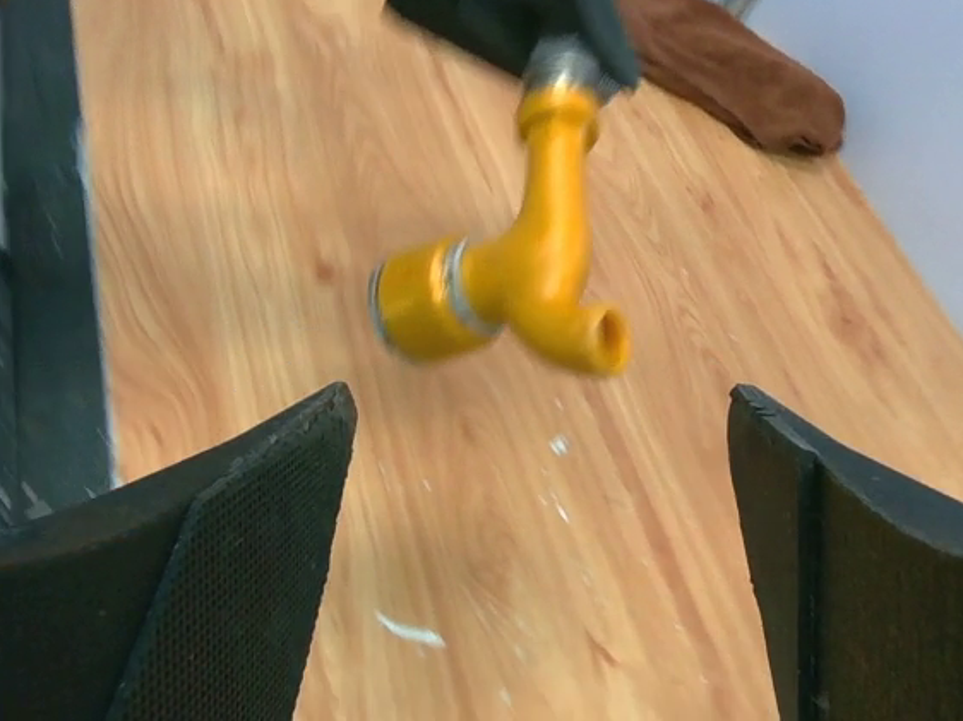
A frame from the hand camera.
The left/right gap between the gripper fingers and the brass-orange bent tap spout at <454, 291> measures 2.8 centimeters left.
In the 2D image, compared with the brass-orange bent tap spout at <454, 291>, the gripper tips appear lower.
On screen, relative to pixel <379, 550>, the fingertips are higher.
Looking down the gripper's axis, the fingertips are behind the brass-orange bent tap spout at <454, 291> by 6.0 centimeters.
